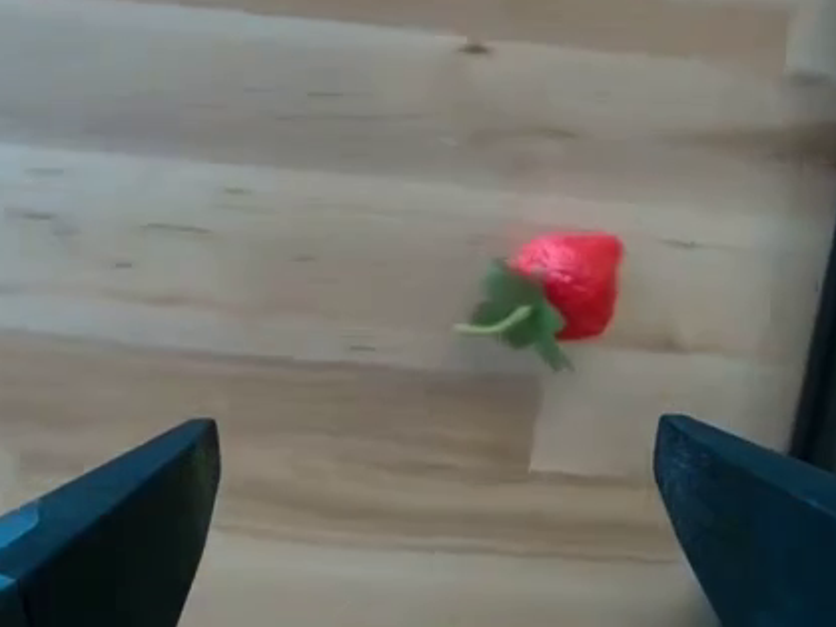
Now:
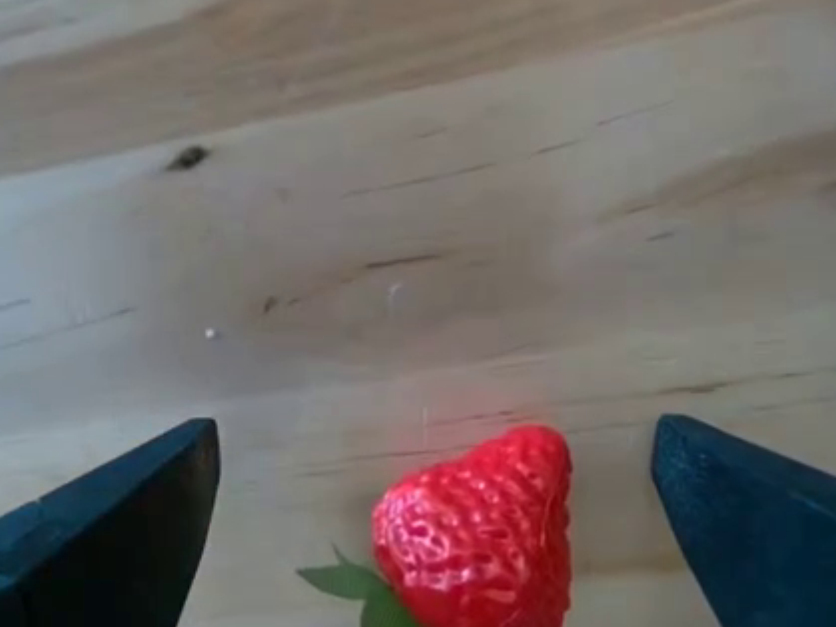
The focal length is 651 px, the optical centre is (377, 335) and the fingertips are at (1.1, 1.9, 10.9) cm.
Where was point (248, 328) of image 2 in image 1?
[472, 145]
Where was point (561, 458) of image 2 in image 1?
[619, 253]
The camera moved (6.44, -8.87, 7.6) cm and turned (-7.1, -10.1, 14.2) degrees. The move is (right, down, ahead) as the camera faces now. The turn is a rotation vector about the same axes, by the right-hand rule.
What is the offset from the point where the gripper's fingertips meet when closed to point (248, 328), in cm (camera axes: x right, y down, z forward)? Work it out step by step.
Same point in image 1: (472, 145)
Lens distortion: small
Corrected for the turn = (472, 145) rotated by (7.1, 10.1, -14.2) degrees = (535, 11)
Shift in y = 11 − 328 = -317 px
Pixels from centre = 11 − 335 = -324 px
Depth = (focal length × move down − pixels from centre × move ahead) ÷ shift = (651 × (-8.87) − (-324) × 7.6) ÷ (-317) = (-5774.37 − (-2462.4)) ÷ (-317) = -3311.97 ÷ (-317) = 10.4 cm
Right of the camera = (x − centre x) × depth ÷ focal length = (248 − 377) × 10.4 ÷ 651 = -2.1 cm
Down from the camera = (y − centre y) × depth ÷ focal length = (328 − 335) × 10.4 ÷ 651 = -0.1 cm
From the fingertips = (right, down, depth) − fingertips = (-2.1, -0.1, 10.4) − (1.1, 1.9, 10.9) = (-3.2, -2.0, -0.5) cm
If I closed now, would that point be between the fingertips? no
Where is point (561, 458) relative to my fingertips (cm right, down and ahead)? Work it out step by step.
Same point in image 1: (619, 253)
Lens distortion: small
Corrected for the turn = (619, 253) rotated by (7.1, 10.1, -14.2) degrees = (727, 80)
Shift in y = 80 − 458 = -378 px
Pixels from centre = 80 − 335 = -255 px
Depth = (focal length × move down − pixels from centre × move ahead) ÷ shift = (651 × (-8.87) − (-255) × 7.6) ÷ (-378) = (-5774.37 − (-1938)) ÷ (-378) = -3836.37 ÷ (-378) = 10.1 cm
Right of the camera = (x − centre x) × depth ÷ focal length = (561 − 377) × 10.1 ÷ 651 = 2.9 cm
Down from the camera = (y − centre y) × depth ÷ focal length = (458 − 335) × 10.1 ÷ 651 = 1.9 cm
From the fingertips = (right, down, depth) − fingertips = (2.9, 1.9, 10.1) − (1.1, 1.9, 10.9) = (1.8, 0.0, -0.8) cm
If I closed now, would that point be between the fingertips? yes
